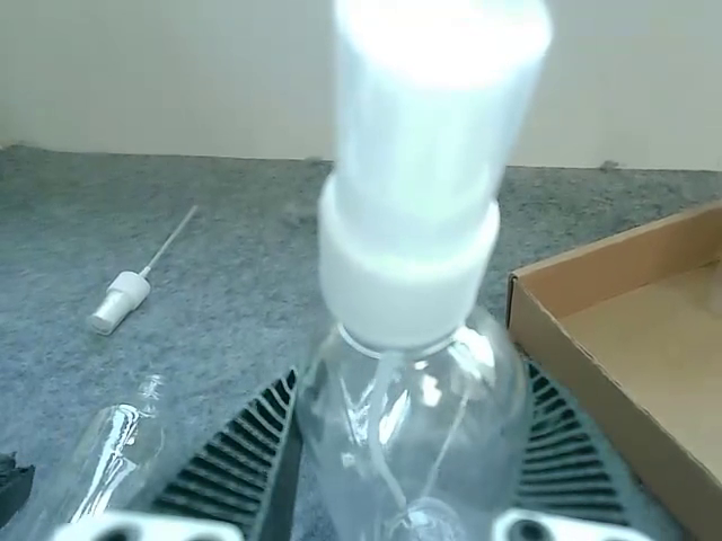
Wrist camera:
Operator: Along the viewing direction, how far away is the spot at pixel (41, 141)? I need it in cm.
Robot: approx. 64.6 cm
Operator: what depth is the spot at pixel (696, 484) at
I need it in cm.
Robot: approx. 17.5 cm
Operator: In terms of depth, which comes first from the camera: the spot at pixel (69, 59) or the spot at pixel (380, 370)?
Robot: the spot at pixel (380, 370)
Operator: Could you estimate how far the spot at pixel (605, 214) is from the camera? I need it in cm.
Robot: approx. 37.0 cm
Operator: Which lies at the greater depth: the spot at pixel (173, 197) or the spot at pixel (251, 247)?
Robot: the spot at pixel (173, 197)
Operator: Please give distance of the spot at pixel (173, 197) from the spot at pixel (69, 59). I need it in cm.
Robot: approx. 22.1 cm
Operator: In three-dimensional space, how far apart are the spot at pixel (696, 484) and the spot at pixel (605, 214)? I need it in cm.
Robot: approx. 23.4 cm
